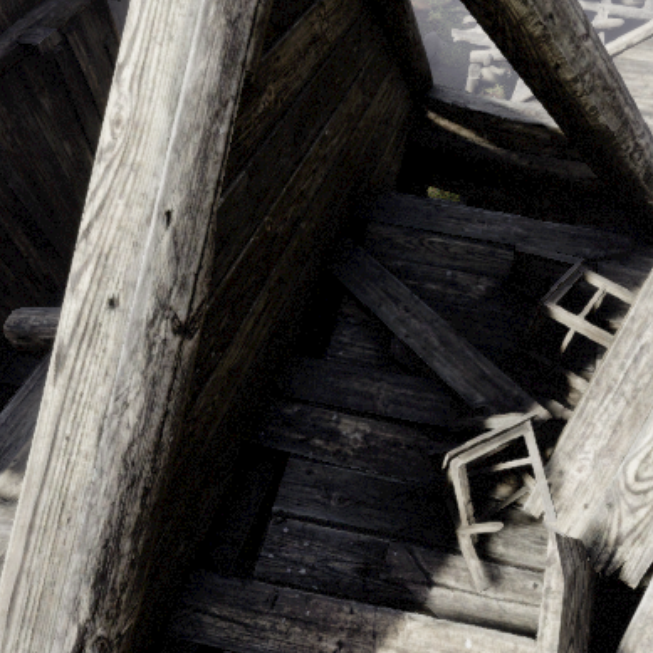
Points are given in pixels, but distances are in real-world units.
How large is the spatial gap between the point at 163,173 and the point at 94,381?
27.9 inches

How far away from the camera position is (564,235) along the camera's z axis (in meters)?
4.72

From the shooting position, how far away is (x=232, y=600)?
2.82 meters

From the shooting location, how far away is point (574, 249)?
4611mm

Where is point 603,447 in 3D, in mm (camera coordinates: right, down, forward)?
(1592, 695, 2864)

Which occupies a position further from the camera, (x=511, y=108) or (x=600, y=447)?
(x=511, y=108)

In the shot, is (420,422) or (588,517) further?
(420,422)

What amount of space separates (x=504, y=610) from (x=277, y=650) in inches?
49.2

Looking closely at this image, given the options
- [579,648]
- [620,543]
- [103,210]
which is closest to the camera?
[103,210]

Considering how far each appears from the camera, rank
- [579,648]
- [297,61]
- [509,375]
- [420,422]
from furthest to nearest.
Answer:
1. [509,375]
2. [420,422]
3. [297,61]
4. [579,648]

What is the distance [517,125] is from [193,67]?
594 cm

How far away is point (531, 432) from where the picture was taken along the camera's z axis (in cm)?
289

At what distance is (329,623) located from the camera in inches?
106

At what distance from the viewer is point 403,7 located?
15.5ft

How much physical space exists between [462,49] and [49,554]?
32487mm

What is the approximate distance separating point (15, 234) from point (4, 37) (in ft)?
7.26

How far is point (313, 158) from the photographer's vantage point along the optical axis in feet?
12.2

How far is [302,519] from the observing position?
3.12 meters

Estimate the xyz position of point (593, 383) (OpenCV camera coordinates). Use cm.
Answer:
(160, 35, 304)

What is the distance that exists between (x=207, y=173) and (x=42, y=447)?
3.48 ft

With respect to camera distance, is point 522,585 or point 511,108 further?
point 511,108

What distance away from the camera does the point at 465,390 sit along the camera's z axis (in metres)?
3.52

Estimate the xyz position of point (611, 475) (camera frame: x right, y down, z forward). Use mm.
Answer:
(1610, 842, 2785)
